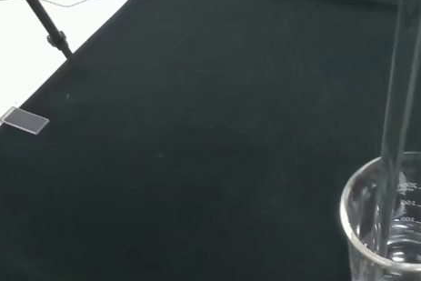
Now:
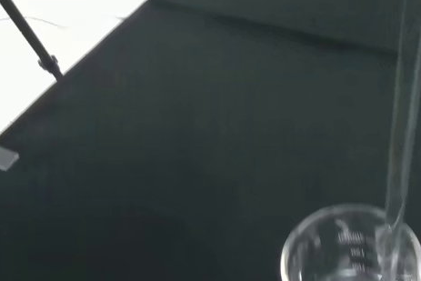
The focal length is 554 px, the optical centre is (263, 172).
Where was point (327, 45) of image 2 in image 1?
[356, 6]
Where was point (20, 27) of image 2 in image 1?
[30, 1]
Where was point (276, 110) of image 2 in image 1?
[308, 71]
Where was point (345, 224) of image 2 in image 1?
[403, 174]
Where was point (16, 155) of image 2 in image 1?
[46, 120]
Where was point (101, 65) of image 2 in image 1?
[125, 30]
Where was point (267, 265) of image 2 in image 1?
[308, 223]
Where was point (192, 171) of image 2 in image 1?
[225, 133]
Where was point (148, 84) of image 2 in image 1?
[174, 48]
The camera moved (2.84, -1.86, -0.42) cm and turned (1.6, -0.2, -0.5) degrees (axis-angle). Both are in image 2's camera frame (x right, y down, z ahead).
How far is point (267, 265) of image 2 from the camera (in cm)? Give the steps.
Same point in image 1: (308, 223)
Lens distortion: small
Corrected for the turn = (308, 223) rotated by (-1.6, 0.2, 0.5) degrees = (310, 239)
Shift in x = 310 − 267 = 43 px
Pixels from centre = 310 − 263 = 47 px
Depth = (focal length × move right − pixels from centre × move ahead) / shift = (554 × 2.84 − 47 × (-0.42)) / 43 = (1573.36 − (-19.74)) / 43 = 1593.1 / 43 = 37.0 cm
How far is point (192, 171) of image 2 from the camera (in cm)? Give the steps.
Same point in image 1: (225, 133)
Lens distortion: small
Corrected for the turn = (225, 133) rotated by (-1.6, 0.2, 0.5) degrees = (227, 148)
Shift in x = 227 − 192 = 35 px
Pixels from centre = 227 − 263 = -36 px
Depth = (focal length × move right − pixels from centre × move ahead) / shift = (554 × 2.84 − (-36) × (-0.42)) / 35 = (1573.36 − 15.12) / 35 = 1558.24 / 35 = 44.5 cm
